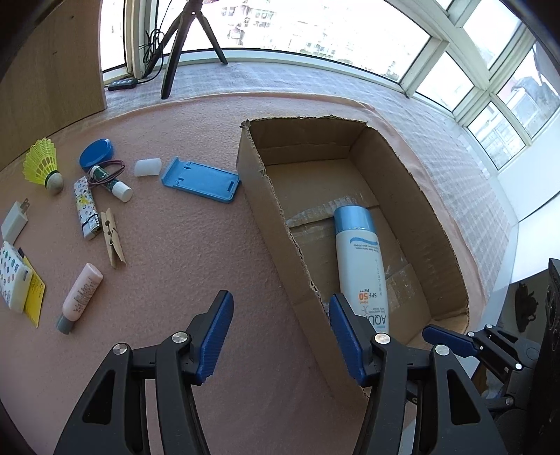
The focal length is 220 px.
i need the depth for the white-capped stick @ [114, 183]
a. 139 cm
b. 68 cm
c. 34 cm
d. 16 cm
d. 16 cm
How far is it from the cardboard box @ [266, 217] over to pixel [198, 393]?
a. 10 cm
b. 7 cm
c. 15 cm
c. 15 cm
From the camera, how far is the blue phone stand @ [201, 180]?
a. 205 cm
b. 20 cm
c. 44 cm
d. 95 cm
b. 20 cm
How much distance separates the camera from the small white cap @ [147, 167]?
a. 37 cm
b. 74 cm
c. 9 cm
d. 19 cm
d. 19 cm
Next, the distance between the wooden clothespin @ [112, 237] and the white-capped stick @ [114, 183].
a. 6 cm
b. 4 cm
a. 6 cm
Taking depth into account, what's the distance between the small white cap @ [147, 167] and the blue phone stand @ [201, 180]?
a. 3 cm
b. 2 cm
c. 6 cm
c. 6 cm
From the viewpoint of this shot, is the wooden clothespin @ [112, 237] under 30 cm away?
a. Yes
b. No
a. Yes
What's the z-distance of the pink-covered counter @ [182, 252] from the camera?
a. 65 cm
b. 17 cm
c. 125 cm
d. 33 cm
b. 17 cm
